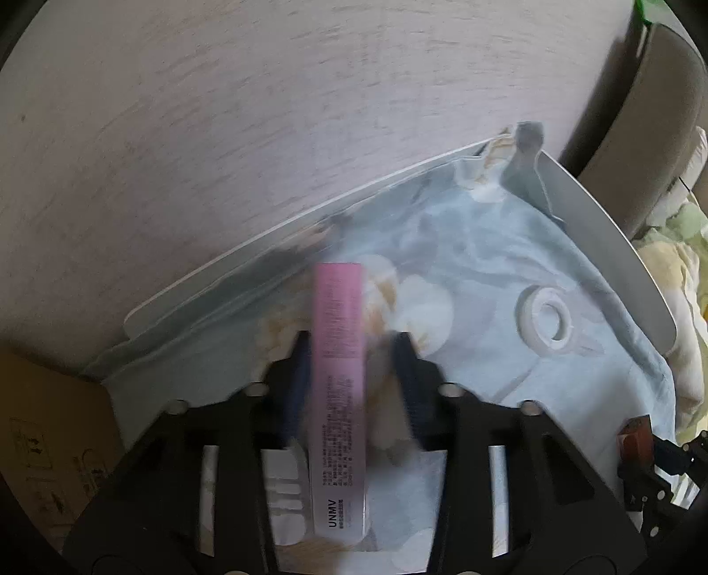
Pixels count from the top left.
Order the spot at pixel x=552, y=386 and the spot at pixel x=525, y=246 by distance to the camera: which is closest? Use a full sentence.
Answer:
The nearer to the camera, of the spot at pixel x=552, y=386 and the spot at pixel x=525, y=246, is the spot at pixel x=552, y=386.
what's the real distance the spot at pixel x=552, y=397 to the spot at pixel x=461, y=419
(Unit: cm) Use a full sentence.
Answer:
The spot at pixel x=552, y=397 and the spot at pixel x=461, y=419 are 5.9 centimeters apart.
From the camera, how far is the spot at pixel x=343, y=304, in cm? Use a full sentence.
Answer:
From the lens, the spot at pixel x=343, y=304 is about 11.2 centimeters away.
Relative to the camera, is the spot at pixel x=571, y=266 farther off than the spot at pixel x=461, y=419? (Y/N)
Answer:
Y
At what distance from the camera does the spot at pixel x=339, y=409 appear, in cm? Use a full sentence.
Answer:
Along the camera's viewing axis, the spot at pixel x=339, y=409 is 9.8 centimeters out.
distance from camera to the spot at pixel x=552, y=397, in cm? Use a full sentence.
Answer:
The range from the camera to the spot at pixel x=552, y=397 is 8.6 centimeters.
